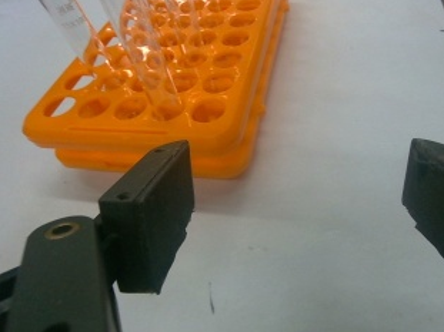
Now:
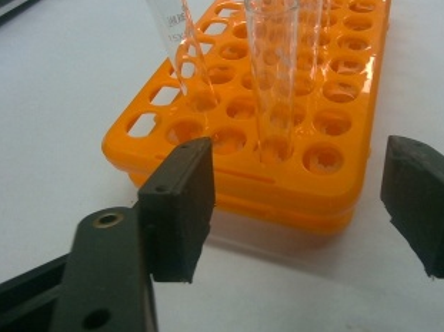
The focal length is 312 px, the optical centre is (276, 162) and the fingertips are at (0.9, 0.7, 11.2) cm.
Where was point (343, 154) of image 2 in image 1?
[226, 104]
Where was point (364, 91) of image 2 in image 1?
[248, 57]
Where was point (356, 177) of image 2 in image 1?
[234, 119]
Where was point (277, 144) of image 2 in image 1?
[169, 105]
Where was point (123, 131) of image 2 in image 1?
[42, 114]
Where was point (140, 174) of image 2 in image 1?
[61, 147]
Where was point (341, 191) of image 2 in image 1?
[223, 130]
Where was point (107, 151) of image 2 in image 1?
[27, 132]
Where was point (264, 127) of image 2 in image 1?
[159, 94]
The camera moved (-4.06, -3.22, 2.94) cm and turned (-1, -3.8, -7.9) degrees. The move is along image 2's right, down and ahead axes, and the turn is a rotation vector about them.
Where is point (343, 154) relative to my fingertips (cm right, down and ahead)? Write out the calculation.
In image 1: (226, 104)
Lens distortion: small
Without the rotation = (226, 104) rotated by (1, 3.8, 7.9) degrees = (256, 94)
Shift in x = 256 - 343 = -87 px
Pixels from centre = 256 - 276 = -20 px
Depth = (focal length * move right - pixels from centre * move ahead) / shift = (312 * (-4.06) - (-20) * 2.94) / (-87) = (-1266.72 - (-58.8)) / (-87) = -1207.92 / (-87) = 13.9 cm
Right of the camera = (x - centre x) * depth / focal length = (343 - 276) * 13.9 / 312 = 3.0 cm
Down from the camera = (y - centre y) * depth / focal length = (154 - 162) * 13.9 / 312 = -0.4 cm
Offset = (right, down, depth) - fingertips = (3.0, -0.4, 13.9) - (0.9, 0.7, 11.2) = (2.1, -1.1, 2.7) cm
Is that point where the fingertips would close? no
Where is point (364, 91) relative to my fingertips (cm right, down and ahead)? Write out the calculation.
In image 1: (248, 57)
Lens distortion: small
Without the rotation = (248, 57) rotated by (1, 3.8, 7.9) degrees = (284, 50)
Shift in x = 284 - 364 = -80 px
Pixels from centre = 284 - 276 = 8 px
Depth = (focal length * move right - pixels from centre * move ahead) / shift = (312 * (-4.06) - 8 * 2.94) / (-80) = (-1266.72 - 23.52) / (-80) = -1290.24 / (-80) = 16.1 cm
Right of the camera = (x - centre x) * depth / focal length = (364 - 276) * 16.1 / 312 = 4.5 cm
Down from the camera = (y - centre y) * depth / focal length = (91 - 162) * 16.1 / 312 = -3.7 cm
Offset = (right, down, depth) - fingertips = (4.5, -3.7, 16.1) - (0.9, 0.7, 11.2) = (3.6, -4.4, 4.9) cm
Is that point where the fingertips would close? no
